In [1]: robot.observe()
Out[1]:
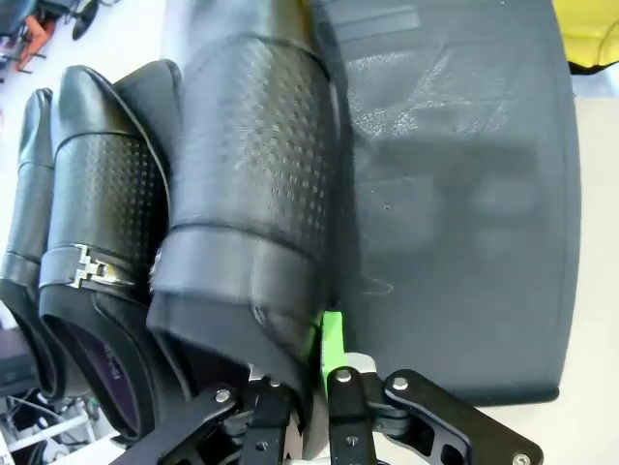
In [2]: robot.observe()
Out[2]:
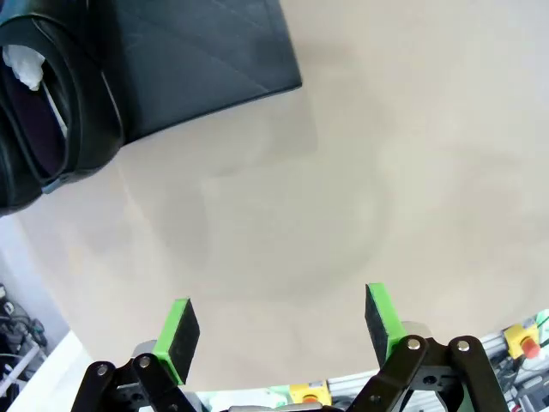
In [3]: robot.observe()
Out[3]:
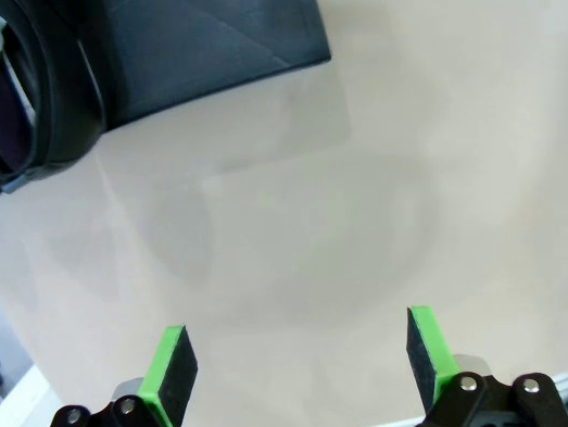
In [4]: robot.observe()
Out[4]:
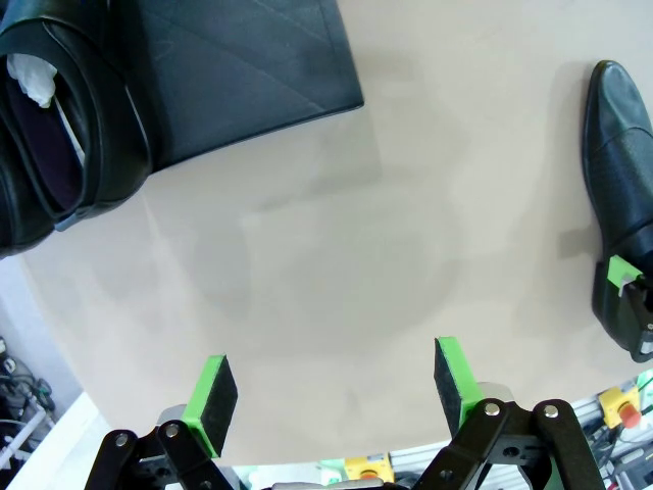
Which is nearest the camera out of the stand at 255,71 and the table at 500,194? the stand
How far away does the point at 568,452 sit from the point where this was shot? 7 cm
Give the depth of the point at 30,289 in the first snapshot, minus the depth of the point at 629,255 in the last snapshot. -4 cm
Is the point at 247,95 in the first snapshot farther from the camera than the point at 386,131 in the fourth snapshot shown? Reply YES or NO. NO
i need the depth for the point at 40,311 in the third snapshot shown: 41 cm
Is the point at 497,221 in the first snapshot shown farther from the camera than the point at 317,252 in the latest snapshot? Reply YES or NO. NO
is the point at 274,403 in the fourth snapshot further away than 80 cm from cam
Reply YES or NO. NO
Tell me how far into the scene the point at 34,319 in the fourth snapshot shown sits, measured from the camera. 155 cm
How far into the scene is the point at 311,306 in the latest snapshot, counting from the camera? 35 cm
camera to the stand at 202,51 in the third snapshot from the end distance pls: 21 cm
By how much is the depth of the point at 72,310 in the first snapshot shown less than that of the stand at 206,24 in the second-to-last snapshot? 6 cm
